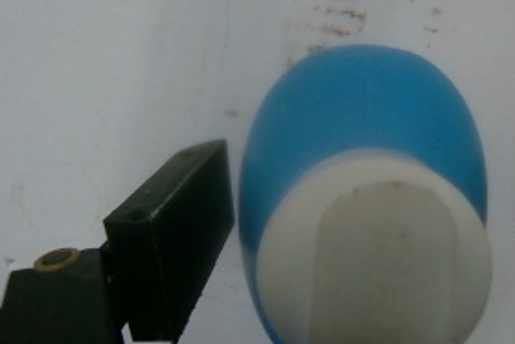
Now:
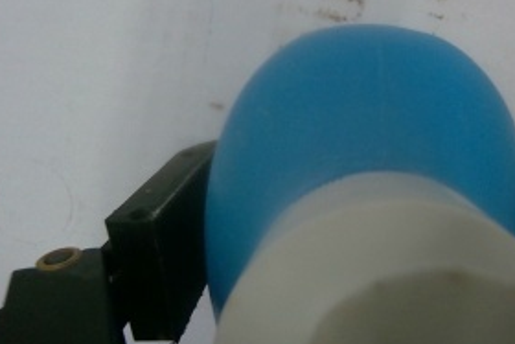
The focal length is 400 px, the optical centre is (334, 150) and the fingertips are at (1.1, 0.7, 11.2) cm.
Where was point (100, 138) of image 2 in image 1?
[124, 143]
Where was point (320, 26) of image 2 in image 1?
[325, 42]
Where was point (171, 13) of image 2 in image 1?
[190, 30]
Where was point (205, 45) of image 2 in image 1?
[221, 57]
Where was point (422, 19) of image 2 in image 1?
[417, 32]
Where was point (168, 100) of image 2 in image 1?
[187, 107]
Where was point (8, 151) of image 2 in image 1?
[42, 156]
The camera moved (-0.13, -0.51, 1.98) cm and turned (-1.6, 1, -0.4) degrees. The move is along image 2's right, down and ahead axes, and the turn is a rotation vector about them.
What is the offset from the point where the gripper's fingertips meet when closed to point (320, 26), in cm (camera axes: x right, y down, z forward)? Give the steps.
In image 1: (325, 42)
Lens distortion: small
Without the rotation = (325, 42) rotated by (1.6, -1, 0.4) degrees = (319, 30)
Shift in y = 30 − 26 = 4 px, too small to triangulate
Depth by eye ≈ 20.8 cm
Right of the camera = (x − centre x) × depth / focal length = (320 − 334) × 20.8 / 400 = -0.7 cm
Down from the camera = (y − centre y) × depth / focal length = (26 − 150) × 20.8 / 400 = -6.4 cm
Offset = (right, down, depth) − fingertips = (-0.7, -6.4, 20.8) − (1.1, 0.7, 11.2) = (-1.8, -7.1, 9.6) cm
Would closing now pinch that exact spot? no
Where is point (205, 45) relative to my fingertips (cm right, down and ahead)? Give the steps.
In image 1: (221, 57)
Lens distortion: small
Without the rotation = (221, 57) rotated by (1.6, -1, 0.4) degrees = (213, 44)
Shift in x = 213 − 205 = 8 px, too small to triangulate
Depth by eye ≈ 20.9 cm
Right of the camera = (x − centre x) × depth / focal length = (205 − 334) × 20.9 / 400 = -6.7 cm
Down from the camera = (y − centre y) × depth / focal length = (45 − 150) × 20.9 / 400 = -5.5 cm
Offset = (right, down, depth) − fingertips = (-6.7, -5.5, 20.9) − (1.1, 0.7, 11.2) = (-7.8, -6.2, 9.7) cm
Would closing now pinch that exact spot? no
